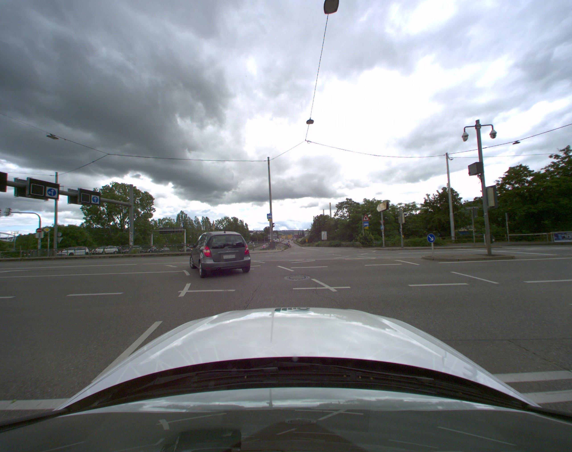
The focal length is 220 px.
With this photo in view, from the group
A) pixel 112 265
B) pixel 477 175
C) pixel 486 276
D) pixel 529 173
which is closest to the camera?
pixel 486 276

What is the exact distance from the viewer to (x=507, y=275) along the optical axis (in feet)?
20.0

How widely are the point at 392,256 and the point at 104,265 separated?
1657 centimetres

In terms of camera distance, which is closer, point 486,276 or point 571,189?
point 486,276

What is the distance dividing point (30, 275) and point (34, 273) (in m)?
1.16

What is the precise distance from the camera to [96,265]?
13437mm

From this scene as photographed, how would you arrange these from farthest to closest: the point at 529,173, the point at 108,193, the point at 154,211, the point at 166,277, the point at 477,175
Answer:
the point at 154,211 → the point at 108,193 → the point at 529,173 → the point at 477,175 → the point at 166,277

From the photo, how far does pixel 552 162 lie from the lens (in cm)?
2552

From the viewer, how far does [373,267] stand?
805cm

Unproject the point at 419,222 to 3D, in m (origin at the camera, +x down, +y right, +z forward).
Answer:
(-0.59, 23.00, 36.68)

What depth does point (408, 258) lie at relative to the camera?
10514 mm

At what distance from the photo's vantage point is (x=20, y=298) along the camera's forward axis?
19.1 feet

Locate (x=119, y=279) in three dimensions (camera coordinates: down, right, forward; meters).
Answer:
(1.87, -5.87, 7.74)

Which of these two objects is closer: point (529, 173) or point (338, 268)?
point (338, 268)

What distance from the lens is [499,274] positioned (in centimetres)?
627

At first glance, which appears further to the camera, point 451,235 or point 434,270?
point 451,235

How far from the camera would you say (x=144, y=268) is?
411 inches

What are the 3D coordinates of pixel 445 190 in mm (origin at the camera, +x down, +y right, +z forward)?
(-4780, 21834, 29160)

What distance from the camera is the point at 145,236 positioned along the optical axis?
2515 inches

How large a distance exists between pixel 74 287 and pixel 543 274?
45.6ft

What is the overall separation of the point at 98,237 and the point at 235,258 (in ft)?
243

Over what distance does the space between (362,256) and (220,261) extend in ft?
27.8

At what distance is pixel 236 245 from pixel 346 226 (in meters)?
36.6
